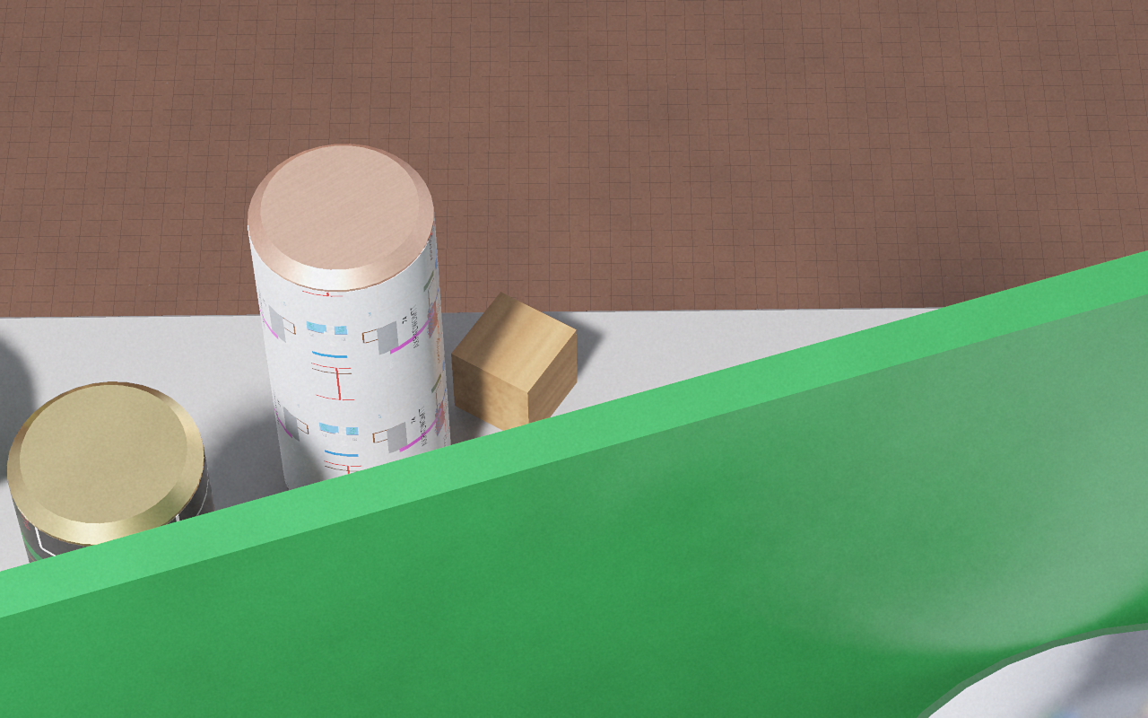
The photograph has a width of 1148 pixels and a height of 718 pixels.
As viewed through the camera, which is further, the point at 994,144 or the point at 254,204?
the point at 994,144

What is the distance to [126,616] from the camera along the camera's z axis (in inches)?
30.23

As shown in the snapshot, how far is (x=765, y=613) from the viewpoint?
865 mm

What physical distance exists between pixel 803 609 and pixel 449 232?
1306 millimetres

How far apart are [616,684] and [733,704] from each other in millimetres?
45

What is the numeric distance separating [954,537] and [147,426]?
21.8 centimetres

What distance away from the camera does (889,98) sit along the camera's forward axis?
7.297 ft

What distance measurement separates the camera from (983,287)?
6.987ft

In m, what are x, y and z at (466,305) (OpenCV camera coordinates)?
(-0.069, -0.035, 2.125)

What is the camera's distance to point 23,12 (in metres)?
2.277

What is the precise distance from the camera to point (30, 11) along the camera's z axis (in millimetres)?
2278

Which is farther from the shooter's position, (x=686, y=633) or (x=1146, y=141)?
(x=1146, y=141)

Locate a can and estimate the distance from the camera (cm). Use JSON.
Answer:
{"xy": [349, 310], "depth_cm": 92.6}

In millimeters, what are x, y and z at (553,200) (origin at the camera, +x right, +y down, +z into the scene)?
(-13, -105, 2175)

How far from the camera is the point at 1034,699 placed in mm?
931

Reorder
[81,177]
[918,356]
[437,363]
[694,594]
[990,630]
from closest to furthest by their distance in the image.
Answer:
[918,356], [694,594], [990,630], [437,363], [81,177]

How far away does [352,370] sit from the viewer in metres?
0.950

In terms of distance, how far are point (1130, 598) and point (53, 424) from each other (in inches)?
11.97
